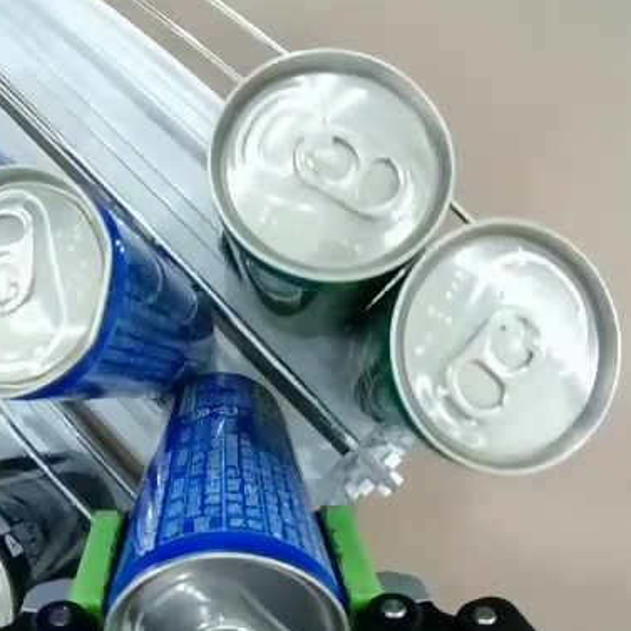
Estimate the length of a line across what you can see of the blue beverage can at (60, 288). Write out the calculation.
Real span ≈ 4.6 cm
Opposite edges: (60, 178), (60, 397)
Apparent span = 397 − 178 = 219 px
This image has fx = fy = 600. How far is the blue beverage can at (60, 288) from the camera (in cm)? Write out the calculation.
Distance = focal length × real span / apparent span = 600 × 4.6 / 219 = 12.6 cm
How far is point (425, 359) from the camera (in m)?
0.115
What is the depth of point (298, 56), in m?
0.120
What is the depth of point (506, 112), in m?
0.256
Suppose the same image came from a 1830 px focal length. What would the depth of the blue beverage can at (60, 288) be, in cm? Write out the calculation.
Distance = focal length × real span / apparent span = 1830 × 4.6 / 219 = 38.4 cm
